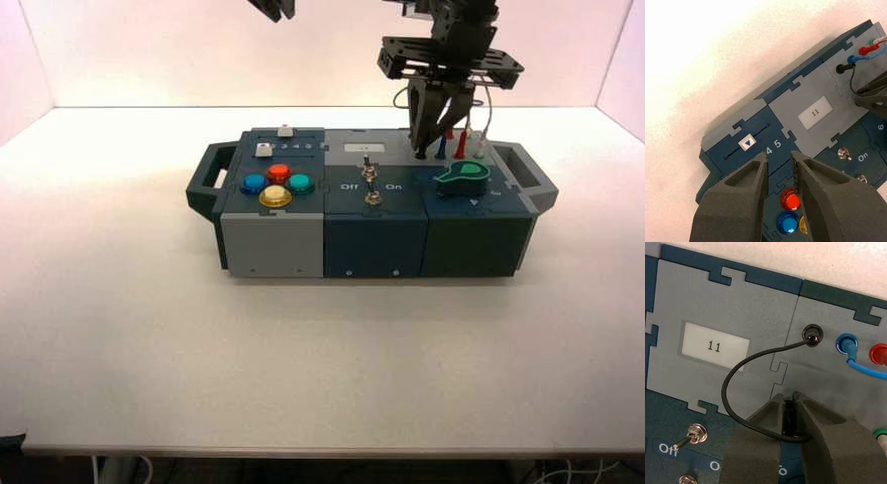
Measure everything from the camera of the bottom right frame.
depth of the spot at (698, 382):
16.9 centimetres
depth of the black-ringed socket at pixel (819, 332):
13.9 centimetres
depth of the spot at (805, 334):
14.2 centimetres
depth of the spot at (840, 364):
14.4 centimetres
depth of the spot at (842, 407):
15.1 centimetres
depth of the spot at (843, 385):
14.7 centimetres
